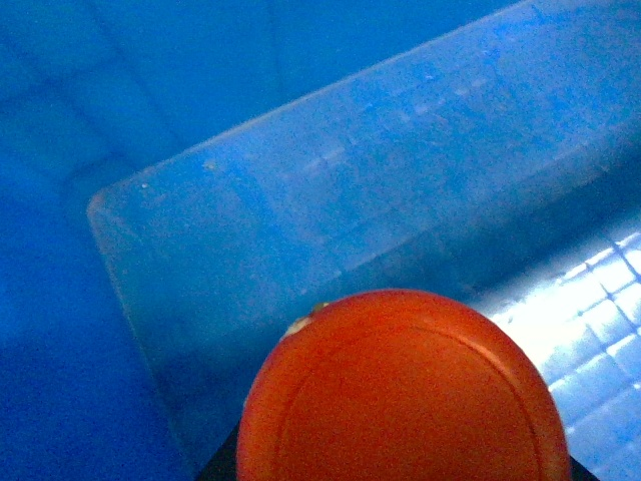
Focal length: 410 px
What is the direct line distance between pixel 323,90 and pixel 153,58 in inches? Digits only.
4.1
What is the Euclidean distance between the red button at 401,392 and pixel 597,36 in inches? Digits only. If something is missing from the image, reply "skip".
11.9
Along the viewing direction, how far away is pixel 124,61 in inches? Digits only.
6.1
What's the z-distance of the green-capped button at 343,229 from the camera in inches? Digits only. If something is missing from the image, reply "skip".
skip
